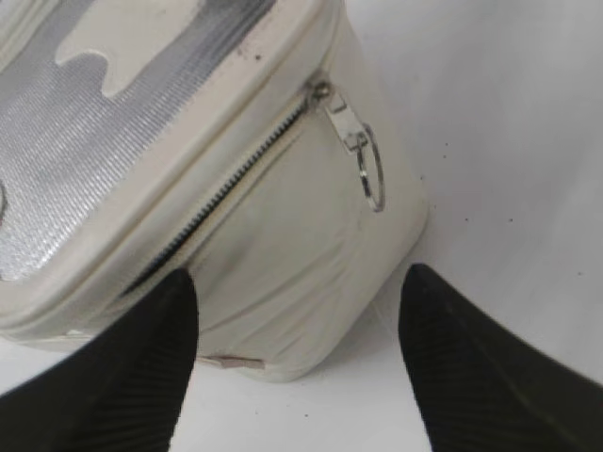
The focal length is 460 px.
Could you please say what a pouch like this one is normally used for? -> Storing and carrying small items.
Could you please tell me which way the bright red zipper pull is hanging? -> The zipper pull is actually silver-coloured metal rather than bright red, and it hangs down towards the lower right.
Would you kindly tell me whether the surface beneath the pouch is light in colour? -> Yes, it is.
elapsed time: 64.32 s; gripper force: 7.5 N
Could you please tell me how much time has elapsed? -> 64.32 s
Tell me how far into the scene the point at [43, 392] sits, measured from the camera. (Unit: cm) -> 6.9 cm
